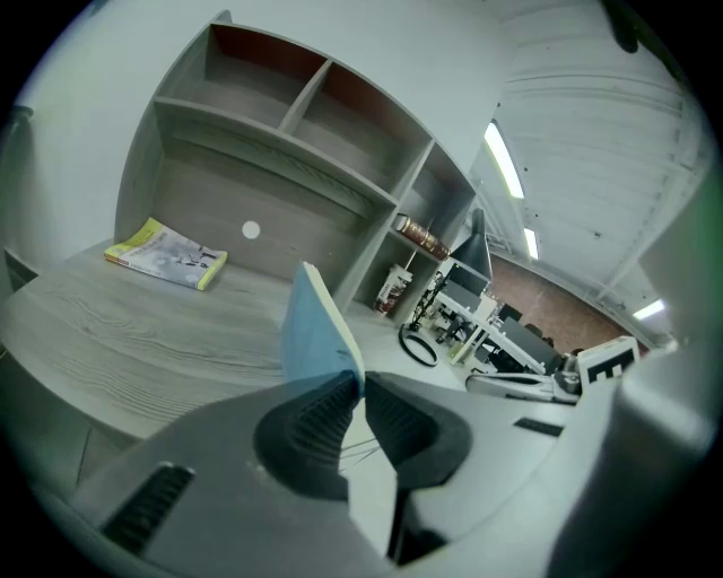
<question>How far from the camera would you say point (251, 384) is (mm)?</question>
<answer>182mm</answer>
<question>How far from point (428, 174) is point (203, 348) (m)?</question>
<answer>0.742m</answer>
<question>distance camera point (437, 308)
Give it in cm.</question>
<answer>304.6cm</answer>
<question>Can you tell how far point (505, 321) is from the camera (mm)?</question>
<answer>1816mm</answer>
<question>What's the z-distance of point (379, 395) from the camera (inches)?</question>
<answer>3.6in</answer>
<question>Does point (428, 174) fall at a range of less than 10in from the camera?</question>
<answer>no</answer>
